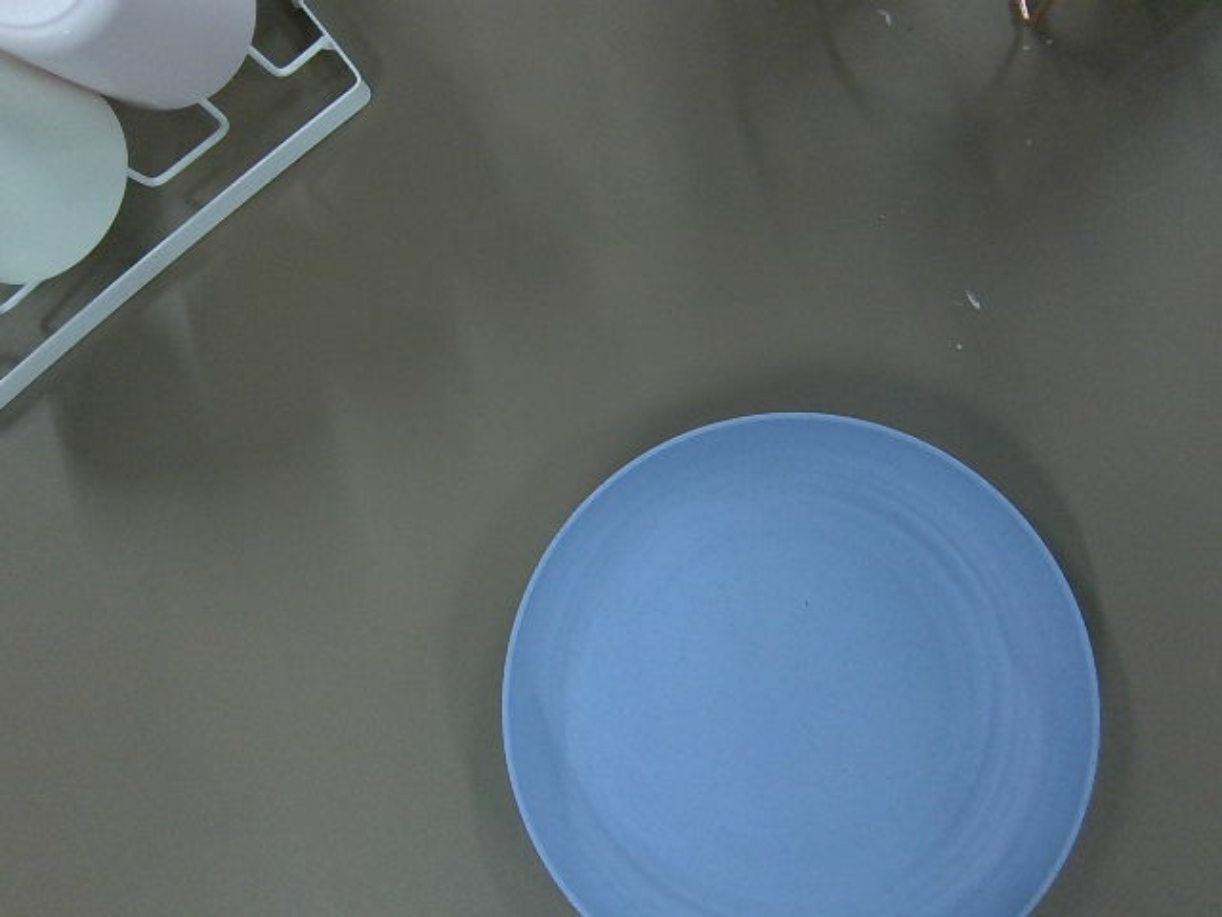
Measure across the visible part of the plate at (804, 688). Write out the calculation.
Real span ≈ 22.8 cm
Edge pixels: (506, 665), (1093, 665)
Span in pixels = 1093 - 506 = 587 px
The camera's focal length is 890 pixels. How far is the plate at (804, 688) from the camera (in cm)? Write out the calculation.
Distance = focal length · real span / span in pixels = 890 · 22.8 / 587 = 34.6 cm
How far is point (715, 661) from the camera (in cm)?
36.4
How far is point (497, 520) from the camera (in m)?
0.38
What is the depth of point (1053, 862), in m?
0.34
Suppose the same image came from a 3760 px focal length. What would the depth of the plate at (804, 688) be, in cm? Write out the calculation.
Distance = focal length · real span / span in pixels = 3760 · 22.8 / 587 = 146.0 cm
